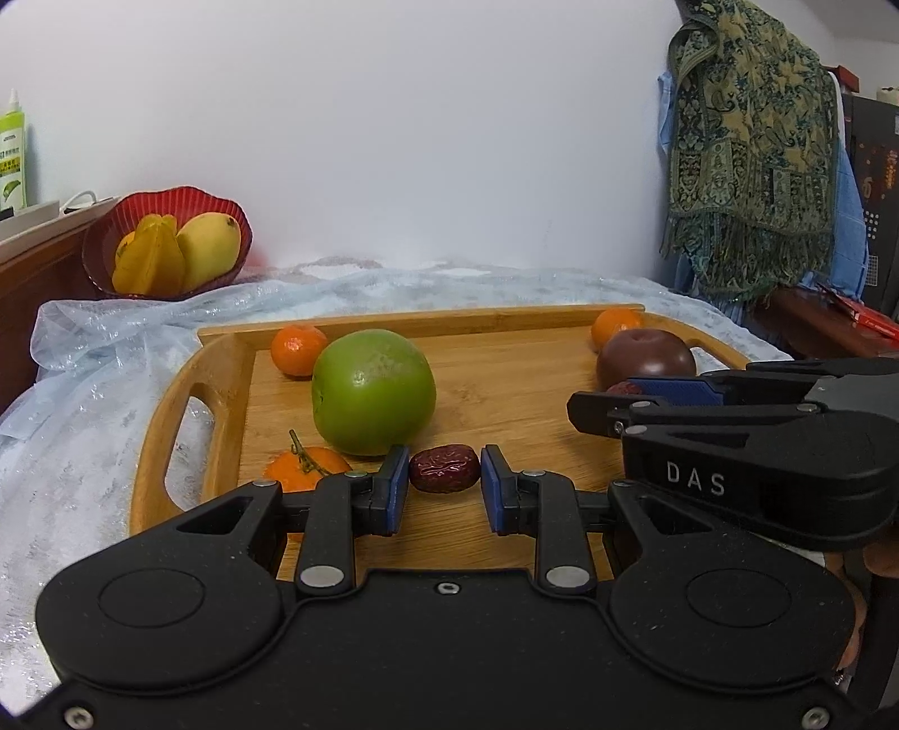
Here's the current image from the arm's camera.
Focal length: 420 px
Query: What is the camera-relative position of the round green apple, in centimetres, with the axes x right, y down, z forward?
Result: (-3.2, 1.2, 17.4)
Query: Locate the red date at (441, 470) in 3D relative to the camera. Output x, y, z in centimetres, where the axes are x right, y down, z forward.
Result: (-0.2, 4.2, 14.8)
